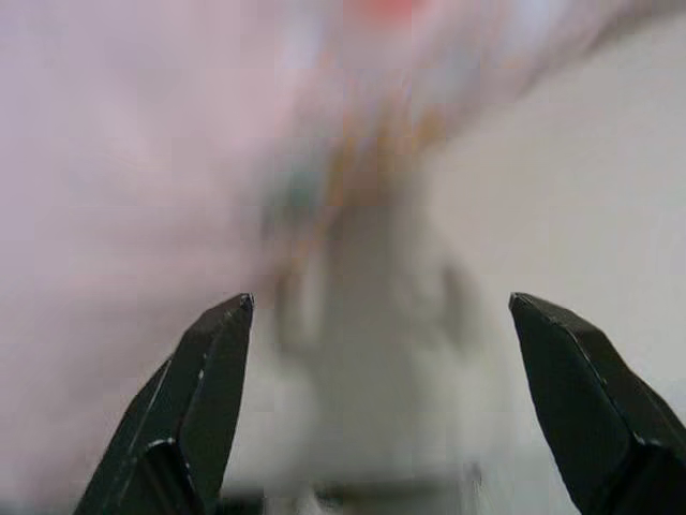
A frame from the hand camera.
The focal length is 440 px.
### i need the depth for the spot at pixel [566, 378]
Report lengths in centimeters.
9 cm.

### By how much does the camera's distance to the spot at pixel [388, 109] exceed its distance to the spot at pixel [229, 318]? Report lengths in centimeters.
9 cm.

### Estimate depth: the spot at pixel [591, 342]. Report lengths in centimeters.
8 cm.

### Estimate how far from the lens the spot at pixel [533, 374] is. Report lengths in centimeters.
10 cm.

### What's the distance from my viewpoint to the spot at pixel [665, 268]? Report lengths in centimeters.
17 cm.

